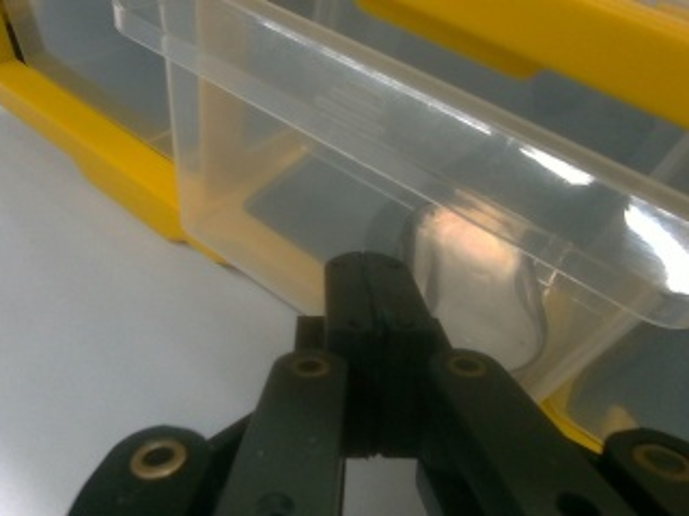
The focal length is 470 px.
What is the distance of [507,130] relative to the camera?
67 millimetres

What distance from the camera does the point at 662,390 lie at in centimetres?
16.2

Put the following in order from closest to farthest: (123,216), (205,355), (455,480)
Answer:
(455,480) → (205,355) → (123,216)

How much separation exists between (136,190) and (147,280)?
33mm

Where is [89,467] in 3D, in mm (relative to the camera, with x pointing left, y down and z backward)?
(69, 57, -122)

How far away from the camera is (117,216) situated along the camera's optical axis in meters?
0.181

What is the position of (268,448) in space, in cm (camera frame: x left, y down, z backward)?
(0.9, 2.2, -5.3)

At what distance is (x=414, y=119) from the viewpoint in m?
0.072

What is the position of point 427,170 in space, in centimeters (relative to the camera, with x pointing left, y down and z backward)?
(-1.3, -1.4, -7.6)

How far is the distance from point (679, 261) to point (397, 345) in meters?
0.041

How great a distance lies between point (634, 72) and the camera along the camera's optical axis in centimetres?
7.4

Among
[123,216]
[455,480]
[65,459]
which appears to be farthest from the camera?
[123,216]

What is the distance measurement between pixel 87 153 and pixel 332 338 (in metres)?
0.145

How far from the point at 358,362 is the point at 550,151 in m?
0.042

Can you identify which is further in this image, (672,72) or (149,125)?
(149,125)

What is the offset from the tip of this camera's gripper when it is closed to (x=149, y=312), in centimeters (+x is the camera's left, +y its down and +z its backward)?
(6.9, 1.2, -4.3)

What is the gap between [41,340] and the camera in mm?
142

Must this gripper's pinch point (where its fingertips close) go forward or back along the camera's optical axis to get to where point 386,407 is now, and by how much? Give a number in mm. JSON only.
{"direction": "back", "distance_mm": 36}

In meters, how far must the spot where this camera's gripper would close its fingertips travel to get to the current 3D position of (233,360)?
0.061

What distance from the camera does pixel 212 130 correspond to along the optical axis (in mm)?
122

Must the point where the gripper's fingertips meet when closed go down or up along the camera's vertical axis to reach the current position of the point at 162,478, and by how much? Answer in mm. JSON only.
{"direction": "down", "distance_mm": 18}

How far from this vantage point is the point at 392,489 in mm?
134

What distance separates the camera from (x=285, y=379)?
0.215 feet

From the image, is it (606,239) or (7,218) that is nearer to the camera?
(606,239)

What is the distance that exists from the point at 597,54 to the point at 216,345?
5.07 inches

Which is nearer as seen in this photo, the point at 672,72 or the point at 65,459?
the point at 672,72

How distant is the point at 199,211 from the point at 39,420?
7.8 cm
